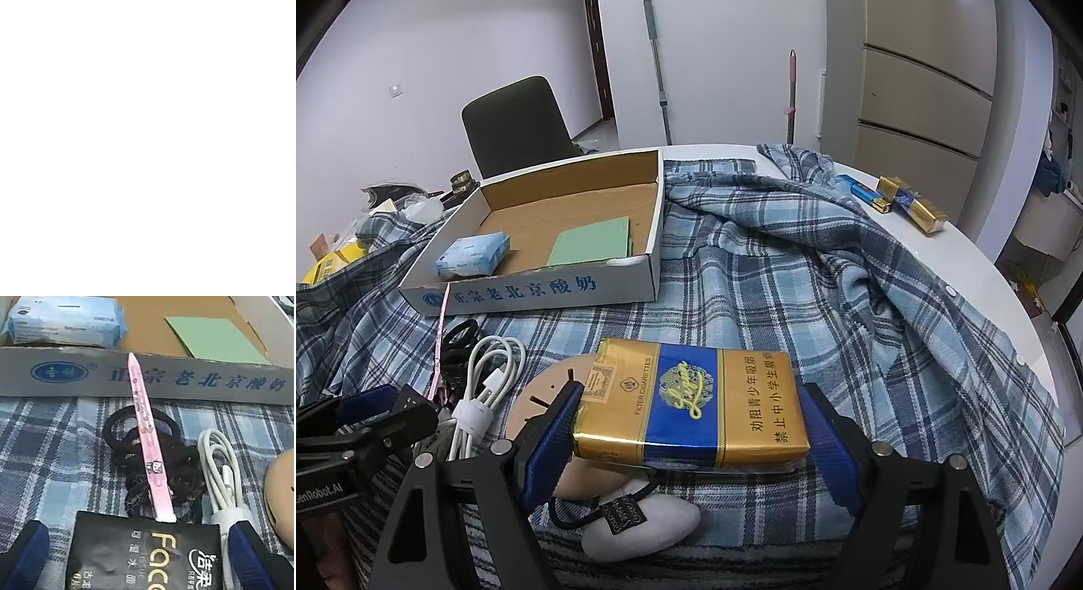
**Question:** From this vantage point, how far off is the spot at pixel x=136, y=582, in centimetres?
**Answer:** About 10.3 cm.

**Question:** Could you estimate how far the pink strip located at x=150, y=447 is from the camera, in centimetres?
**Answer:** It's 14.2 cm away.

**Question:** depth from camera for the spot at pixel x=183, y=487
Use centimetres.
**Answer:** Close to 14.4 cm.

